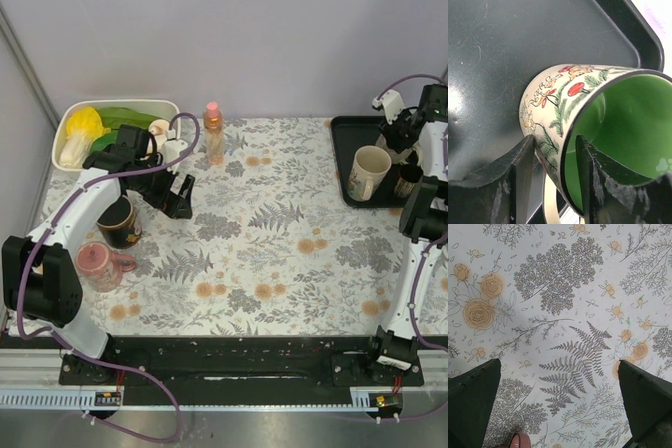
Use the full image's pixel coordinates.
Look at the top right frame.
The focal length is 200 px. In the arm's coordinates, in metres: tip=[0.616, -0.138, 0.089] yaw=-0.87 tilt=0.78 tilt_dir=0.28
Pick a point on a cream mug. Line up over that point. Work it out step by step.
Cream mug: pixel (576, 93)
Spot straight below the gripper: (531, 121)
Error right in the image ≈ 0.001 m
Error up in the image ≈ 0.036 m
Image right, in the arm's axes = (cos(yaw), sin(yaw)) = (cos(-0.87), sin(-0.87)) = (0.645, -0.764)
Image up, in the arm's axes = (-sin(yaw), cos(yaw)) = (0.764, 0.645)
Move = error right × image right + error up × image up = 0.001 × (0.645, -0.764) + 0.036 × (0.764, 0.645) = (0.028, 0.022) m
Goal = tip + move = (0.616, -0.138) + (0.028, 0.022) = (0.644, -0.116) m
Distance to move = √(0.028² + 0.022²) = 0.036 m
Lined up already (within 0.02 m)? 0.036 ≥ 0.02, so no
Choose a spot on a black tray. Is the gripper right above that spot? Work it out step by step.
Black tray: pixel (450, 56)
Spot straight below the gripper: (531, 121)
Error right in the image ≈ -0.072 m
Error up in the image ≈ 0.066 m
Image right, in the arm's axes = (cos(yaw), sin(yaw)) = (cos(-0.87), sin(-0.87)) = (0.645, -0.764)
Image up, in the arm's axes = (-sin(yaw), cos(yaw)) = (0.764, 0.645)
Move = error right × image right + error up × image up = -0.072 × (0.645, -0.764) + 0.066 × (0.764, 0.645) = (0.004, 0.098) m
Goal = tip + move = (0.616, -0.138) + (0.004, 0.098) = (0.620, -0.040) m
Distance to move = √(0.004² + 0.098²) = 0.098 m
Lined up (within 0.02 m)? 0.098 ≥ 0.02, so no
